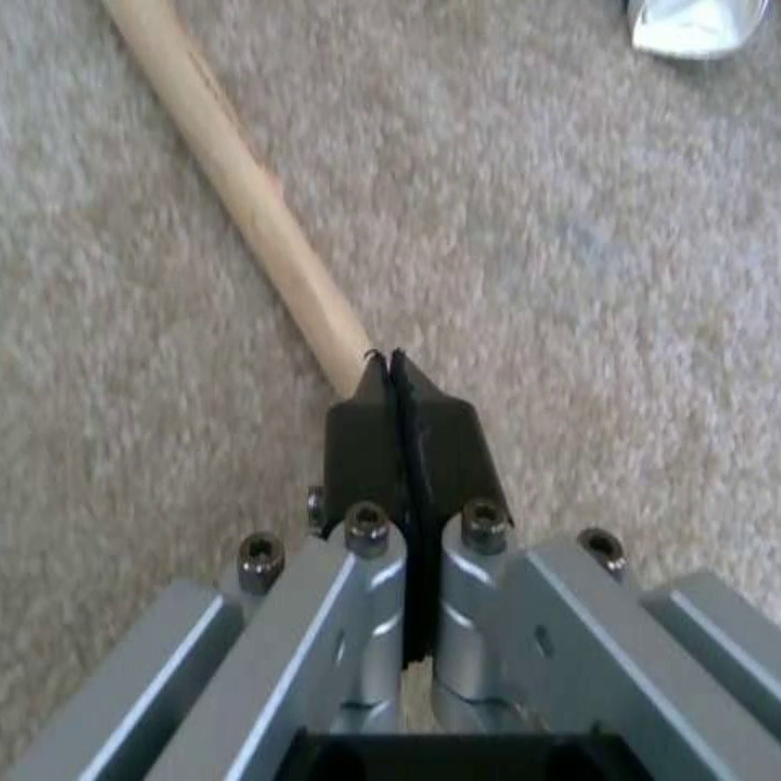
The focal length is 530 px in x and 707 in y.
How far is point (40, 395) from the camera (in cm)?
13.0
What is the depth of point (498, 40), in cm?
22.1
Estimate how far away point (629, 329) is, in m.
0.188
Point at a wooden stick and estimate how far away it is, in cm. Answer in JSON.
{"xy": [170, 58], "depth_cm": 14.9}
